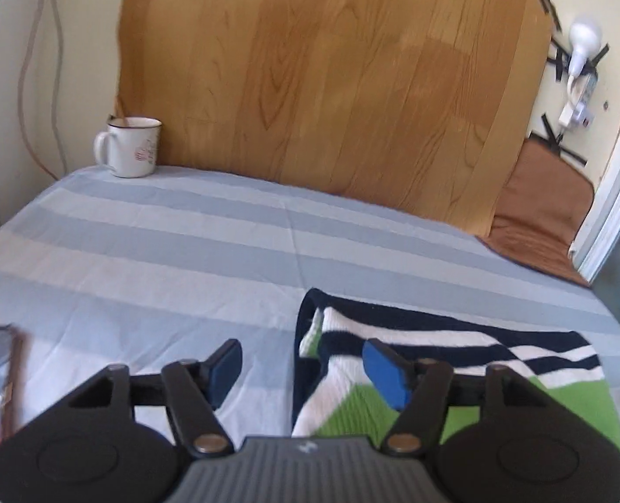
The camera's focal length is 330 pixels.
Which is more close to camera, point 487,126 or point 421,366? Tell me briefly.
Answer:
Checking point 487,126 against point 421,366, the one with less depth is point 421,366.
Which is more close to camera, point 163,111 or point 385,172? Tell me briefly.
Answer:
Checking point 163,111 against point 385,172, the one with less depth is point 163,111.
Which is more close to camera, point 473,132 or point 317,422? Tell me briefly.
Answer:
Checking point 473,132 against point 317,422, the one with less depth is point 317,422.
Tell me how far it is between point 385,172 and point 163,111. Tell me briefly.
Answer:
The direct distance between point 385,172 and point 163,111 works out to 0.40 metres.
